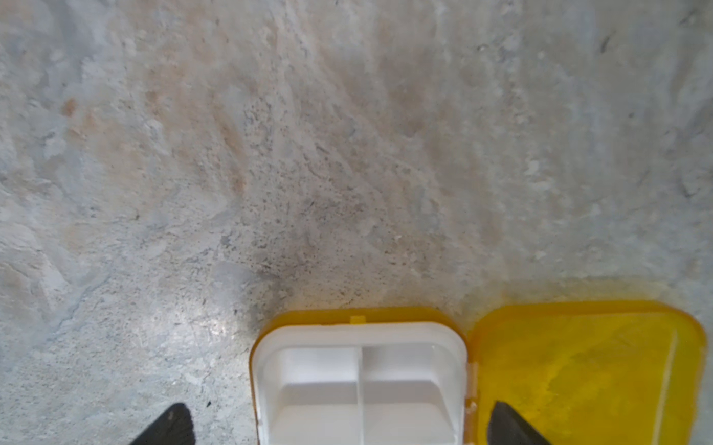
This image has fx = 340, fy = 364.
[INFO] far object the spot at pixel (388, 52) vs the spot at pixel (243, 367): the spot at pixel (243, 367)
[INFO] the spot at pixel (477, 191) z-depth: 11 cm
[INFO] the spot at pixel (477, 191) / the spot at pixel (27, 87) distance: 14 cm
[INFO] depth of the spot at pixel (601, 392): 13 cm
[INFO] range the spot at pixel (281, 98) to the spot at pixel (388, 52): 3 cm
